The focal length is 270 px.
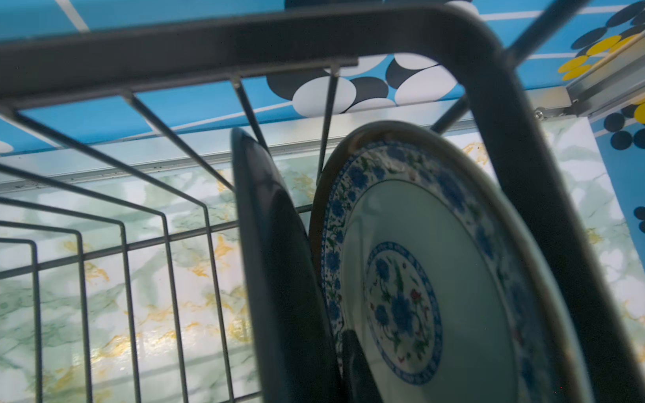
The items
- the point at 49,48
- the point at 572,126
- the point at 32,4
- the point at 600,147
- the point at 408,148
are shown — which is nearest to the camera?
the point at 49,48

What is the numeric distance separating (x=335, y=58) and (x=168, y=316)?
7.63 inches

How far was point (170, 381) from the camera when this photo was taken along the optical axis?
0.574 feet

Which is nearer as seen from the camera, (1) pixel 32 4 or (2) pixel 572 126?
(1) pixel 32 4

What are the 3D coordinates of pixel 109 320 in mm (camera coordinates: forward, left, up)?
(178, 145, -75)

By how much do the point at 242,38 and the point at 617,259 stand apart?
12.44 inches

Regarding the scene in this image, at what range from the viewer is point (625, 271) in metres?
0.219

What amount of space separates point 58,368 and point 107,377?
3.2cm

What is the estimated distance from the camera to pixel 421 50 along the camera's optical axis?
0.217 ft

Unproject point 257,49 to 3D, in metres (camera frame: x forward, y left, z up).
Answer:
(0.056, 0.014, 0.031)

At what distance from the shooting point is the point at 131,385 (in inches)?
6.79

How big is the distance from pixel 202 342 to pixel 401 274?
0.149 meters

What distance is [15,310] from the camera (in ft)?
0.572

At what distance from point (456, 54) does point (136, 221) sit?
0.216m

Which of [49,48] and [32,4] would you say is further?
[32,4]

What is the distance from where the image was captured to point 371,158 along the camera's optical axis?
0.366 feet

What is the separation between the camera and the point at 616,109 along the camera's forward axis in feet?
0.856

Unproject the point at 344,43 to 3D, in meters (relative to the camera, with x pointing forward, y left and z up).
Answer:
(0.059, -0.005, 0.034)

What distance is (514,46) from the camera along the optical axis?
0.063 metres

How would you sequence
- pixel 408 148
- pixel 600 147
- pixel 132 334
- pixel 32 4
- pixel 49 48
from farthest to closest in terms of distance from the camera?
pixel 600 147
pixel 132 334
pixel 32 4
pixel 408 148
pixel 49 48

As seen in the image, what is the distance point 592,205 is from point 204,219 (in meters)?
0.319

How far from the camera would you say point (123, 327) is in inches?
7.02

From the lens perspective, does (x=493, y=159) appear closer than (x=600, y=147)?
Yes
